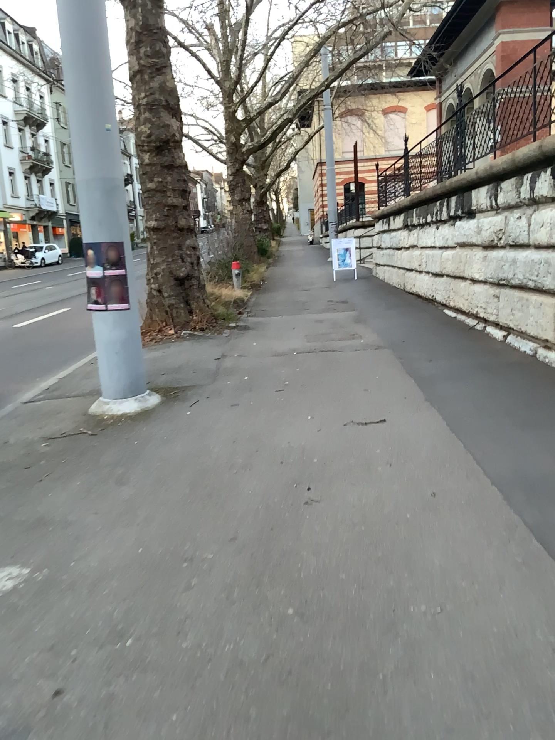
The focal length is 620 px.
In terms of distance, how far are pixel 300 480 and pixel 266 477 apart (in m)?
0.23

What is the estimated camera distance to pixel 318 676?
211 centimetres

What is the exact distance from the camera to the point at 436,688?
6.59 feet

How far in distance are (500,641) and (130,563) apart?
66.4 inches

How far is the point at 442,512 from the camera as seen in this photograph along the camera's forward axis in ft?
10.5

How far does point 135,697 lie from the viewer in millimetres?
2088

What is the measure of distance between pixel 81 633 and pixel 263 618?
0.73m

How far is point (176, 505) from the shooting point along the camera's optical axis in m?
3.54

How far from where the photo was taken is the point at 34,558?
10.2ft

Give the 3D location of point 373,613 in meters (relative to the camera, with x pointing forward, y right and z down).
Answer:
(2.42, 0.38, 0.99)

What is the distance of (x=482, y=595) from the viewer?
8.10 feet

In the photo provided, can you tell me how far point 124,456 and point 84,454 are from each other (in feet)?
1.17

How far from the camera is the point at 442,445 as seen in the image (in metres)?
4.12

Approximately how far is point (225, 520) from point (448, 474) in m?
1.35

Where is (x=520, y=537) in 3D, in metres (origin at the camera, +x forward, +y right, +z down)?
(2.90, 1.15, 0.83)

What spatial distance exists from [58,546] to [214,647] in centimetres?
128

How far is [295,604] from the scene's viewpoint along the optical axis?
253 centimetres

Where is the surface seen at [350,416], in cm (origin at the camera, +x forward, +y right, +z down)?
(483, 58, 43)
